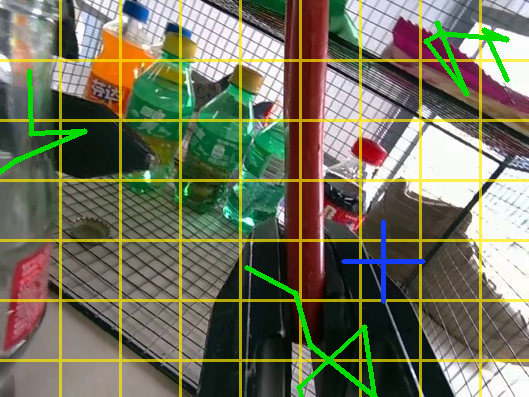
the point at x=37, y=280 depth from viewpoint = 101 mm
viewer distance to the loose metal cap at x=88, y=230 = 254 mm
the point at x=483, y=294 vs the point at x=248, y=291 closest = The point at x=248, y=291
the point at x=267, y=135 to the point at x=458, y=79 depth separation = 188 mm
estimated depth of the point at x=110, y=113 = 124 mm
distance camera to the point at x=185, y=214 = 344 mm
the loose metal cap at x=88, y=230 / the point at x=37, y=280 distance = 166 mm
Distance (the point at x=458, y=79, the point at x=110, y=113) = 155 mm
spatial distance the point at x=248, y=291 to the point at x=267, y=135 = 289 mm
